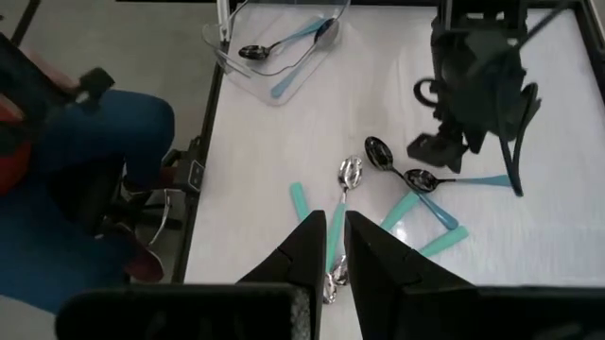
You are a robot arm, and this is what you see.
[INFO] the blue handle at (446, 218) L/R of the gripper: Right
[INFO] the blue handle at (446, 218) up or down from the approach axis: Down
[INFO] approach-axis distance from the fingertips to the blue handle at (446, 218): 34.3 cm
